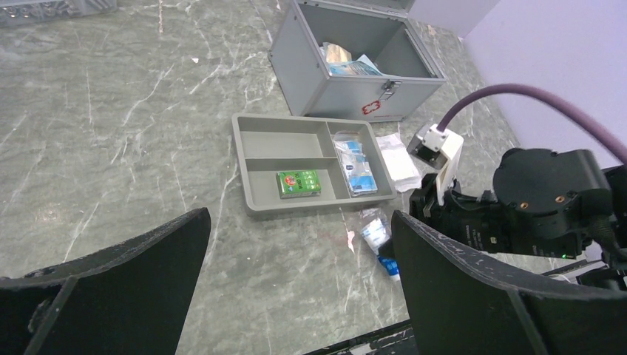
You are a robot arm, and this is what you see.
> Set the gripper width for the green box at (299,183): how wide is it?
Maybe 36 millimeters.
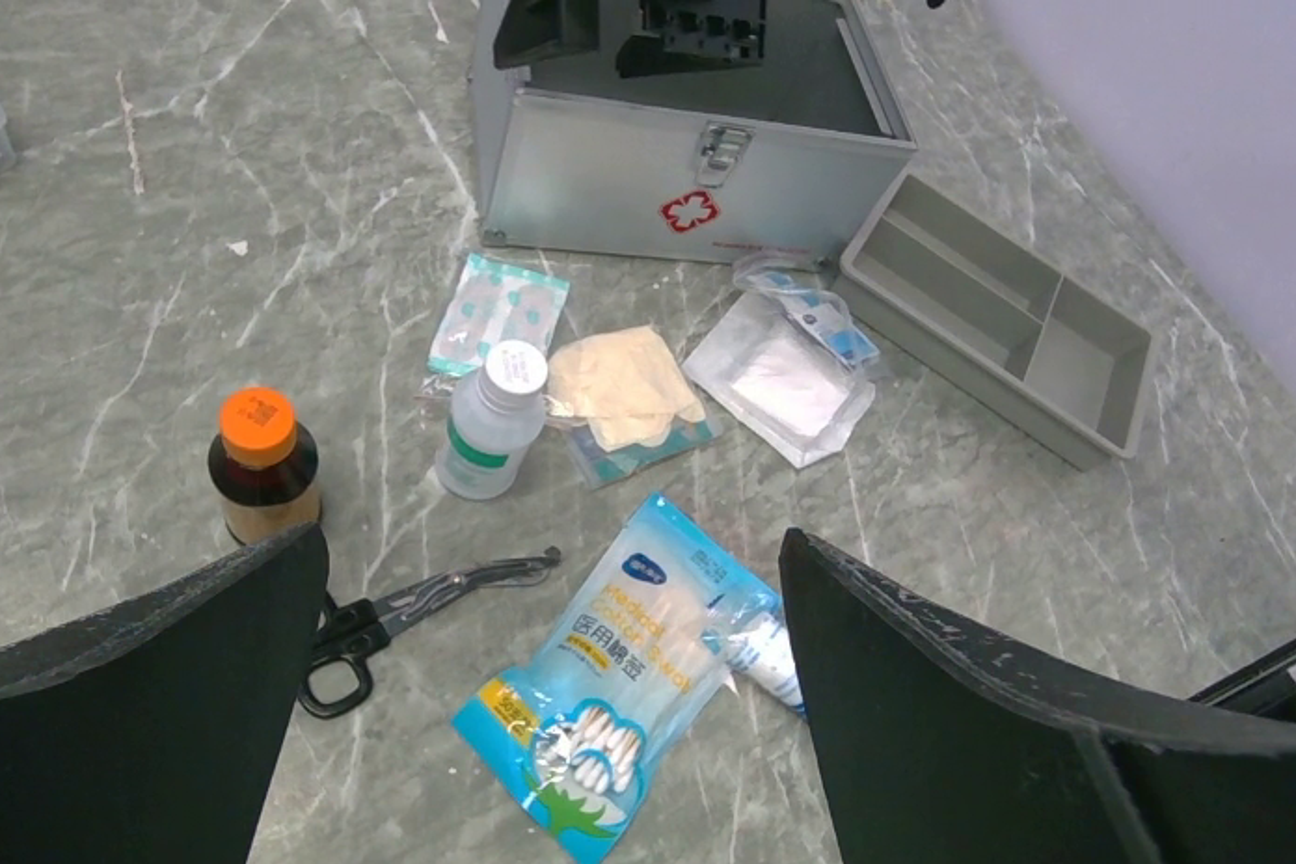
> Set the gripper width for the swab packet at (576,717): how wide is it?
Maybe 81 millimeters.
